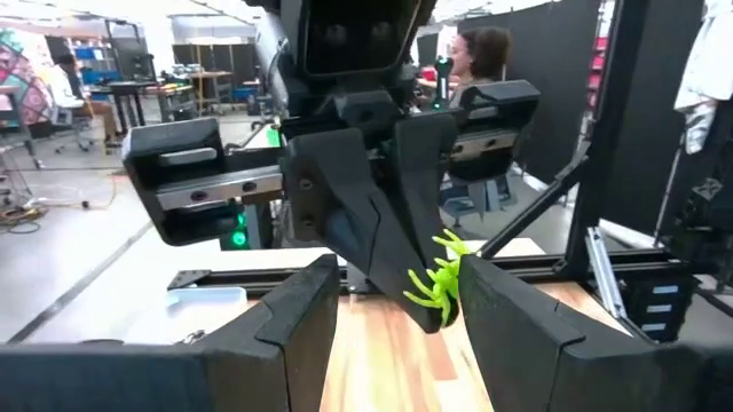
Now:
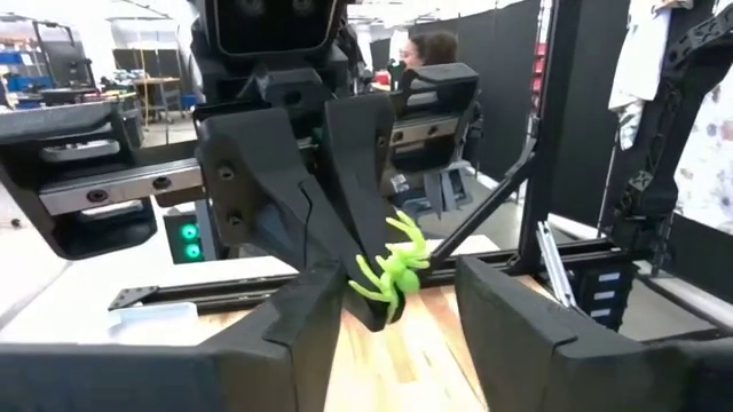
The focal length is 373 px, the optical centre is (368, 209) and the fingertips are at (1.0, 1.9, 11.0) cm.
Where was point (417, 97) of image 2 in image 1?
[477, 112]
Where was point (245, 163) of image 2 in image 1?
[324, 176]
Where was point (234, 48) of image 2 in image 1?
[316, 70]
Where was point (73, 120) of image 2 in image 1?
[187, 137]
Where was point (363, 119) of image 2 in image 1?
[429, 139]
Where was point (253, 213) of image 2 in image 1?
[324, 216]
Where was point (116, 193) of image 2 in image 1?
[213, 194]
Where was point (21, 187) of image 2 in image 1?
[146, 188]
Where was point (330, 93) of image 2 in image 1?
[397, 108]
